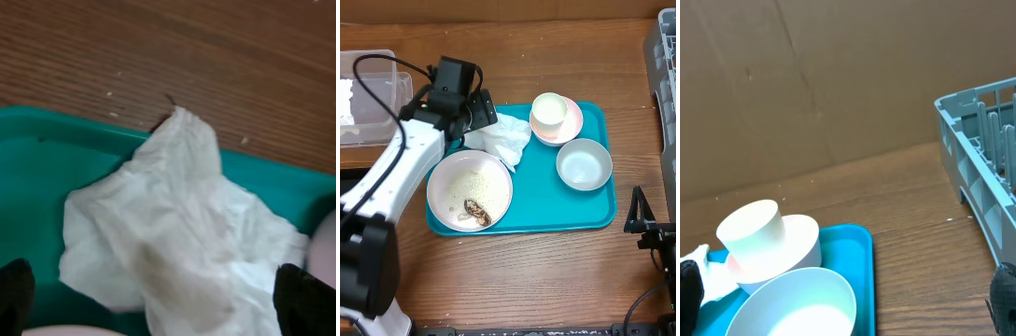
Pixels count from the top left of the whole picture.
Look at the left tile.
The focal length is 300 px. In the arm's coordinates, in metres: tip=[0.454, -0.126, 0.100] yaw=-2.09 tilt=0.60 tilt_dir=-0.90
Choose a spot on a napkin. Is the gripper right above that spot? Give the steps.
Napkin: at (174, 232)
Going straight down, the gripper lands at: (120, 243)
Offset right in the picture ≈ 0.032 m
Offset up in the picture ≈ 0.005 m
Picture right, in the arm's axes = (cos(yaw), sin(yaw)) = (cos(-2.09), sin(-2.09)) = (-0.496, -0.868)
Picture up, in the arm's axes = (-sin(yaw), cos(yaw)) = (0.868, -0.496)
Move = offset right × picture right + offset up × picture up = 0.032 × (-0.496, -0.868) + 0.005 × (0.868, -0.496) = (-0.012, -0.030) m
Goal = tip + move = (0.454, -0.126) + (-0.012, -0.030) = (0.442, -0.156) m
Length of the move = √((-0.012)² + (-0.030)²) = 0.032 m
Lined up (within 0.02 m)? 0.032 ≥ 0.02, so no
